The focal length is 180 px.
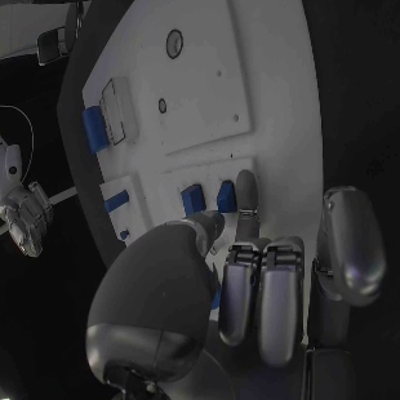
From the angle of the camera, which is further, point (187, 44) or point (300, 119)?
point (187, 44)

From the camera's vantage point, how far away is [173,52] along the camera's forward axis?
147 millimetres

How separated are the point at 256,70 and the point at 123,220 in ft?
0.93

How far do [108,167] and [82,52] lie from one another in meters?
0.23

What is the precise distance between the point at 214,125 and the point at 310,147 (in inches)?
3.05

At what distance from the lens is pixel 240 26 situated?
4.47 inches

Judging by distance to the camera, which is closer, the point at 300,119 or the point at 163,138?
the point at 300,119

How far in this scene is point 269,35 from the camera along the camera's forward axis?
0.10 meters

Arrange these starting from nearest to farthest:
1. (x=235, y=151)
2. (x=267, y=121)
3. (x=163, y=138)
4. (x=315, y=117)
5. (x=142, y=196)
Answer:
(x=315, y=117), (x=267, y=121), (x=235, y=151), (x=163, y=138), (x=142, y=196)

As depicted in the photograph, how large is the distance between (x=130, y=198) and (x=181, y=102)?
0.15 meters

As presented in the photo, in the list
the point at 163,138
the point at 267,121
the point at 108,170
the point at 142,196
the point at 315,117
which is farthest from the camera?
the point at 108,170

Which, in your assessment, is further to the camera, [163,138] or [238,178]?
[163,138]

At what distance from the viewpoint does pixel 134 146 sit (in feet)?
0.79

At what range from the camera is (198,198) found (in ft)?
0.56

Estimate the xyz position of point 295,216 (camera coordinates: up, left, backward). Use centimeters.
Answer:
(-1.0, -7.9, -13.3)

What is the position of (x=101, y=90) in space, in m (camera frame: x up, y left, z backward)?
(0.154, 0.172, -0.263)

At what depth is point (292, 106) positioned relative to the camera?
111mm

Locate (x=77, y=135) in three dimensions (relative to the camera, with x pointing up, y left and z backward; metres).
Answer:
(0.152, 0.348, -0.430)

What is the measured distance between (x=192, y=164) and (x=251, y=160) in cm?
6.8

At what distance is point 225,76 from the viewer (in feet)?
0.41

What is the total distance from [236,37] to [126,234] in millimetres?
290

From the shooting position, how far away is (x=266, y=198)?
0.475ft

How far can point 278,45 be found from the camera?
0.337 feet
